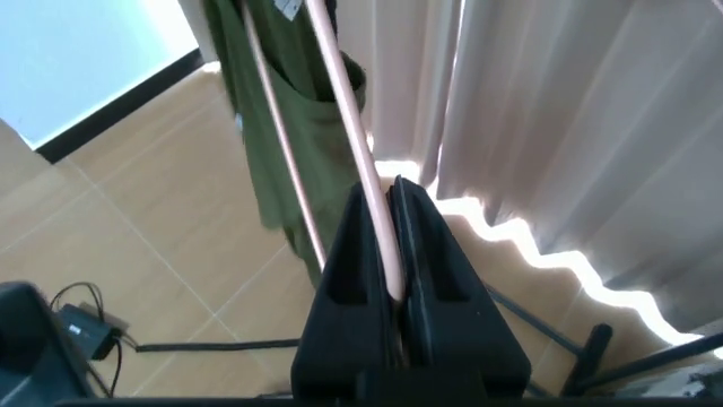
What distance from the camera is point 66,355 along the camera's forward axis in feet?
1.245

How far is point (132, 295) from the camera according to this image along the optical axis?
1197 mm

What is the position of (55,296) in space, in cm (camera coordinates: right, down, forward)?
(-103.2, 31.1, 123.3)

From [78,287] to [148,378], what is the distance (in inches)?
17.53

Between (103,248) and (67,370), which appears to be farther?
(103,248)

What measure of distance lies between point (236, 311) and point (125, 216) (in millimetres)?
614

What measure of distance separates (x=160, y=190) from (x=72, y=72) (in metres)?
0.622

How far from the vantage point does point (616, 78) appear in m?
0.626

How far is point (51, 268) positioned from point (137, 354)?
512 mm

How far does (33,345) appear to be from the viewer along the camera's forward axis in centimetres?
38.4

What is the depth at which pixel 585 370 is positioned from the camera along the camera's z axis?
0.902 metres

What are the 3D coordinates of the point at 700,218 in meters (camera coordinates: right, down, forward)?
(0.692, 0.028, 0.738)

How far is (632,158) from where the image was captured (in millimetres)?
714

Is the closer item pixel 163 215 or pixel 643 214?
pixel 643 214

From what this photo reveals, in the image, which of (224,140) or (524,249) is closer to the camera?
(524,249)

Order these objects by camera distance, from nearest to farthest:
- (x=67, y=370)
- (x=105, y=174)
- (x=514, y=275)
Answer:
(x=67, y=370) < (x=514, y=275) < (x=105, y=174)

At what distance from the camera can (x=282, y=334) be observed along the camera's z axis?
1.077 m

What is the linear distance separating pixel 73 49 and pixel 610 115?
1.804 meters

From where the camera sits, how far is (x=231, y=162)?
4.658 feet

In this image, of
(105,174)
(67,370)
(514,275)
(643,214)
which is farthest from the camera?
(105,174)

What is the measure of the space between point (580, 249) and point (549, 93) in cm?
51.8

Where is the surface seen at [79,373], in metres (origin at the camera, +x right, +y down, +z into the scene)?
(-0.290, 0.175, 0.376)

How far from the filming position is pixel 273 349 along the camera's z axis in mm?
1060
